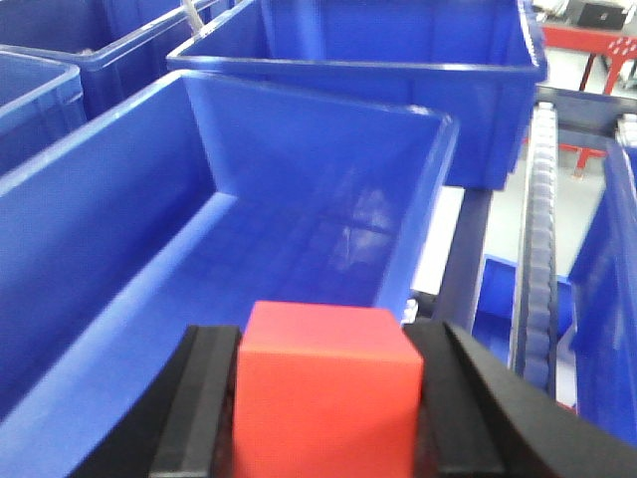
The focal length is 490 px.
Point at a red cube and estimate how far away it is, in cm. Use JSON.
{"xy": [327, 393], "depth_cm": 9.1}
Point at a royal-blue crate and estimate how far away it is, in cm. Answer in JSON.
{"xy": [120, 300], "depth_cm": 54.5}
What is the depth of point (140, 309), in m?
0.536
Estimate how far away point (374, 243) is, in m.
0.621
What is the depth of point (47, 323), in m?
0.484
